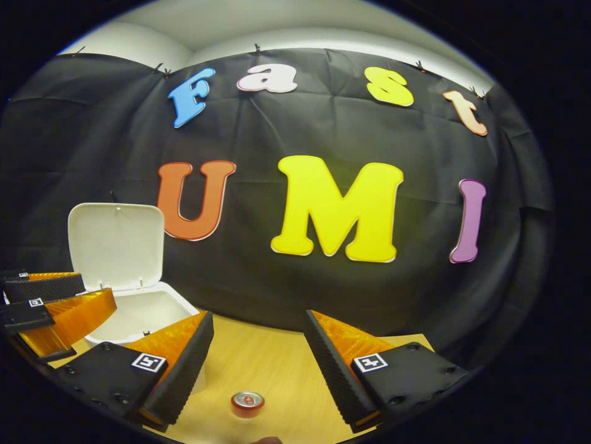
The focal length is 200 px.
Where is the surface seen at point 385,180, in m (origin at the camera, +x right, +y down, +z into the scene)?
(0.254, -0.127, 0.499)

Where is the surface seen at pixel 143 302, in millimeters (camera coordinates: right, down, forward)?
(-307, 191, 285)

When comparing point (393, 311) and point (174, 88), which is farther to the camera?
point (174, 88)

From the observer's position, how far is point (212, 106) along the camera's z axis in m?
0.584

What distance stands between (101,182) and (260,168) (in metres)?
0.751

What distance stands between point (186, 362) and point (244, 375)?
45.6 cm

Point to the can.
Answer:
[247,403]

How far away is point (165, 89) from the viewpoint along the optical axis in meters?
0.614

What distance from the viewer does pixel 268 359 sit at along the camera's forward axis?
427 mm

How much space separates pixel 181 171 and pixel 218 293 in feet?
1.611

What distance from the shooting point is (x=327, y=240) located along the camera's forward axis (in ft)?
1.705

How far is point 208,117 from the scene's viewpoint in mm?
584

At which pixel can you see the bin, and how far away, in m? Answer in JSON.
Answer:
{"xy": [143, 314], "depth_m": 0.289}

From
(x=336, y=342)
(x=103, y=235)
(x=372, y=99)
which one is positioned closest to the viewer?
(x=336, y=342)

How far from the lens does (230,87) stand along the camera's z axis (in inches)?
22.56

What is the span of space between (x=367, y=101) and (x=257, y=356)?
0.947 m

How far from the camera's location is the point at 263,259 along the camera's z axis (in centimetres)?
54.3

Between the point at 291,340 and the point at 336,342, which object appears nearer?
the point at 336,342

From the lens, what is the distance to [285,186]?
53.6cm
